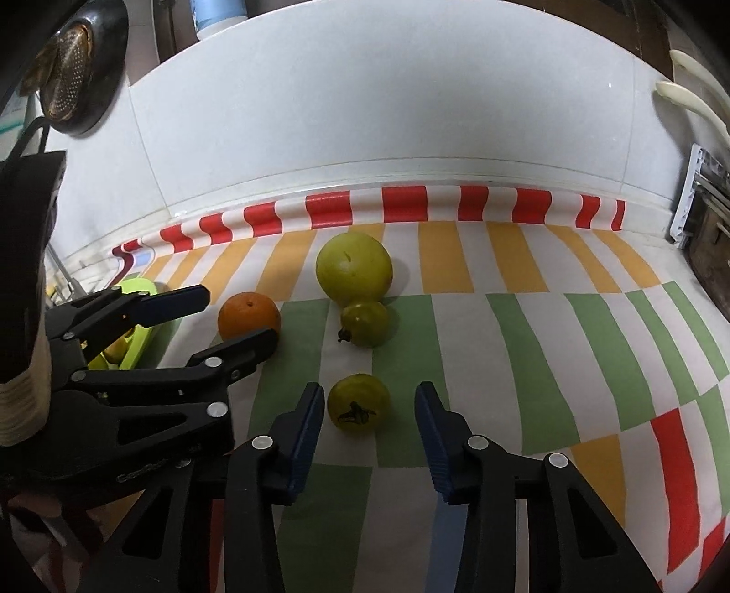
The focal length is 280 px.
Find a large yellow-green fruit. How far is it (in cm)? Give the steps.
Pixel: (353, 264)
Endpoints: (316, 274), (390, 261)
Span in the image = √((390 − 316)² + (274 − 261)²) = 75 px
Real span ≈ 4.8 cm
Distance = focal length × real span ÷ span in the image = 280 × 4.8 ÷ 75 = 17.9 cm
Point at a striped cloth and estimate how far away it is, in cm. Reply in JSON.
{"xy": [559, 332], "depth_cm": 15.7}
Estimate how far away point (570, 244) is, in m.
0.224
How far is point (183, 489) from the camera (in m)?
0.049
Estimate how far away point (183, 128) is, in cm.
21.1
